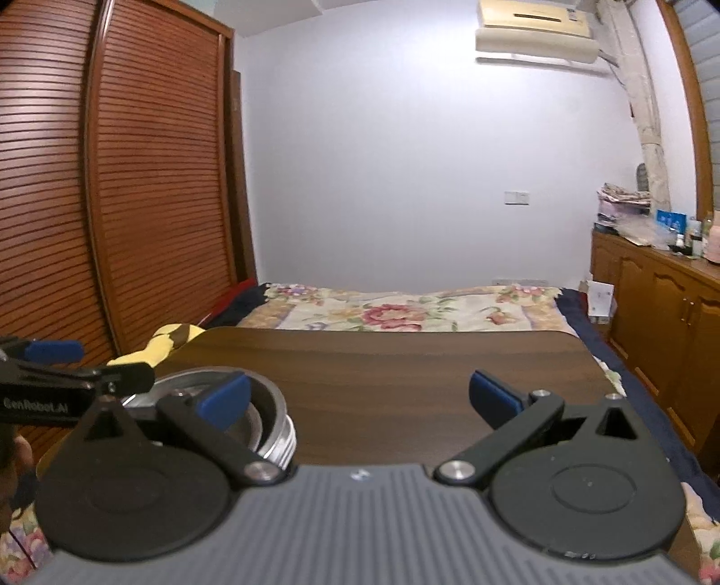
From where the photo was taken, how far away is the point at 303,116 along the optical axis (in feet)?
7.077

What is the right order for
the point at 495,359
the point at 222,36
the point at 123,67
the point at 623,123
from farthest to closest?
the point at 623,123 → the point at 222,36 → the point at 123,67 → the point at 495,359

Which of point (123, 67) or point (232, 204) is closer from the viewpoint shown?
point (123, 67)

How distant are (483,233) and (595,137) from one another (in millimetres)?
1147

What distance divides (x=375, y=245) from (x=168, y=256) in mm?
1525

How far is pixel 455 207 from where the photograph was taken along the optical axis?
214.0 cm

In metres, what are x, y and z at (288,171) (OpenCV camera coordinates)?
(-0.543, -0.916, 2.315)

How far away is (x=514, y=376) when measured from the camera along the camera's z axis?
392 millimetres

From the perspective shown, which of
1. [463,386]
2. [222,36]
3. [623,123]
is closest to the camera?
[463,386]

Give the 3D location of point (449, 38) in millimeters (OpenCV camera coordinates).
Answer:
(612, -1788, 1756)

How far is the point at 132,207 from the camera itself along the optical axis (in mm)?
866

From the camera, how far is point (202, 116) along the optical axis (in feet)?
3.765

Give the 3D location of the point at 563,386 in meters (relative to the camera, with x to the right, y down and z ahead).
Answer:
(0.253, 0.115, 0.352)

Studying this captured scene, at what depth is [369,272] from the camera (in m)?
2.413

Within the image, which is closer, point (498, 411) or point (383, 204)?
point (498, 411)

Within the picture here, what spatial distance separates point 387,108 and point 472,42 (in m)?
0.821

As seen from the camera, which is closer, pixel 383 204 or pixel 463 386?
pixel 463 386

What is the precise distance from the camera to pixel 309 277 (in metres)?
2.530

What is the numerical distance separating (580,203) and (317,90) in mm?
2036

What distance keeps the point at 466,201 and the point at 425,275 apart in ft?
1.956

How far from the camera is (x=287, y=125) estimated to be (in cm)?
220.5

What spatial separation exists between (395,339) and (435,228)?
5.964 feet

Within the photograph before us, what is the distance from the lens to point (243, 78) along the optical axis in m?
2.149
